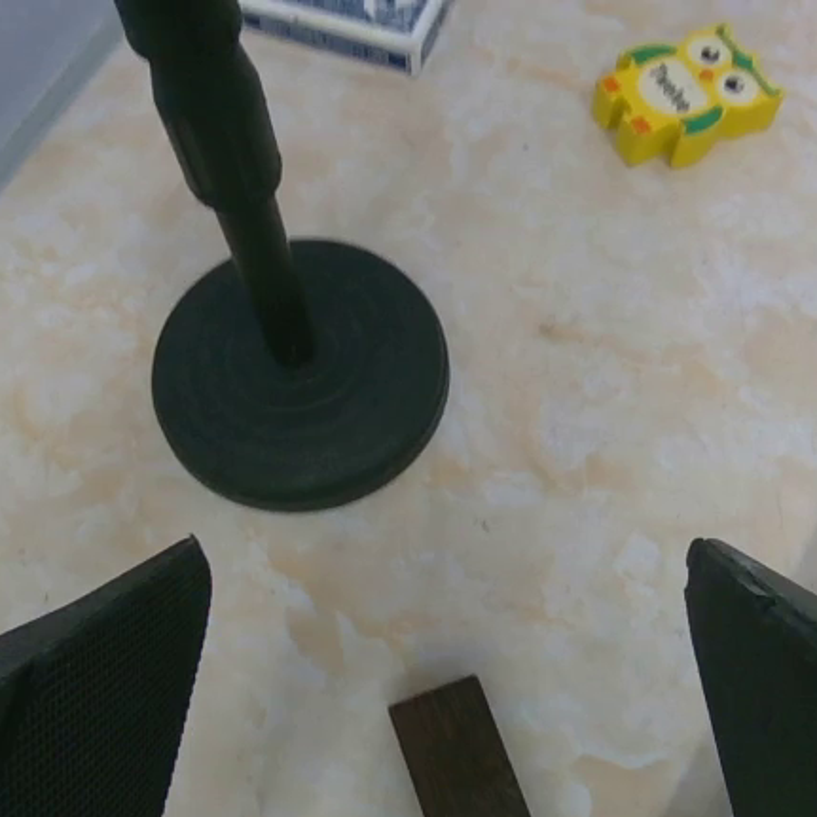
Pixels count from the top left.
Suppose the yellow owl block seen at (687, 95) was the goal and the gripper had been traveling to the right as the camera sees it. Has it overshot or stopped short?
stopped short
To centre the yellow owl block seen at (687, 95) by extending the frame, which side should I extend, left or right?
right
